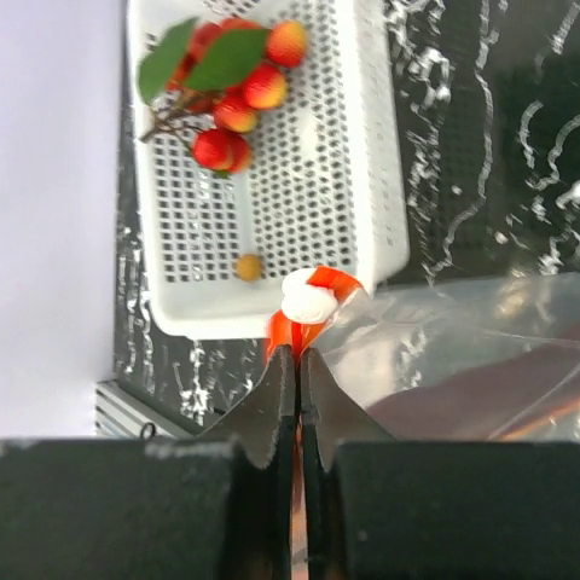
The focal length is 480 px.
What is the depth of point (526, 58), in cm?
30.6
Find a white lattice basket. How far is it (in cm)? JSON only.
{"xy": [319, 198], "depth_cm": 42.9}
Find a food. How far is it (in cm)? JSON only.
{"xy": [288, 41], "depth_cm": 40.4}
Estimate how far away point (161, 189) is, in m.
0.458
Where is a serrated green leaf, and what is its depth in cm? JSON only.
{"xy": [236, 53], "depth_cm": 38.2}
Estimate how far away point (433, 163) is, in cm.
35.5
